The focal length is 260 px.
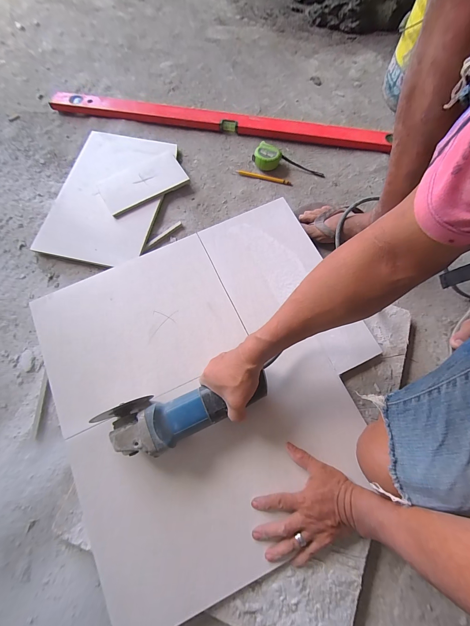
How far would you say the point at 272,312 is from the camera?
524mm

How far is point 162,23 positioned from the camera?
829 millimetres

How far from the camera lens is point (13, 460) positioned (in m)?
0.47

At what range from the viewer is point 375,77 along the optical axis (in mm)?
759

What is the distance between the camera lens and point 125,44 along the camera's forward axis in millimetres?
793

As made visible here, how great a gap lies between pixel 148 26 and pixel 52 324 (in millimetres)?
975

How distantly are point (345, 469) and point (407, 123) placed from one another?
0.54 metres

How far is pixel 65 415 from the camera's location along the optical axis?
0.46 m

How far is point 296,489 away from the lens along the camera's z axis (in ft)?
1.41

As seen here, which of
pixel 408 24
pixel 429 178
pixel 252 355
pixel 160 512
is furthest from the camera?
pixel 408 24

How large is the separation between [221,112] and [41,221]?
1.767 feet

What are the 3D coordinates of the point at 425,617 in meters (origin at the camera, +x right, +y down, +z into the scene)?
(0.300, 0.480, 0.410)

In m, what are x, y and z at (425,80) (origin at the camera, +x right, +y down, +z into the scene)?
(0.240, -0.293, 0.329)

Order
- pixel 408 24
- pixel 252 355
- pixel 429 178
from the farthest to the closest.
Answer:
pixel 408 24 → pixel 252 355 → pixel 429 178

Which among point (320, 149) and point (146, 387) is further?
point (320, 149)

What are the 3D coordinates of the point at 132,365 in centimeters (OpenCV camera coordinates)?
(-19.4, 9.9, 49.3)

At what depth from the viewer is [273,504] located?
41.0 cm

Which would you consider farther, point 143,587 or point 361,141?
point 361,141

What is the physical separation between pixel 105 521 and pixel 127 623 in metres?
0.13

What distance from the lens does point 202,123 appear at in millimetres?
686

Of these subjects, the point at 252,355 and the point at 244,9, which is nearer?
the point at 252,355

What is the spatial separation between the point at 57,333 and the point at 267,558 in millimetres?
531

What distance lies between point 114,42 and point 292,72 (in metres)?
0.55
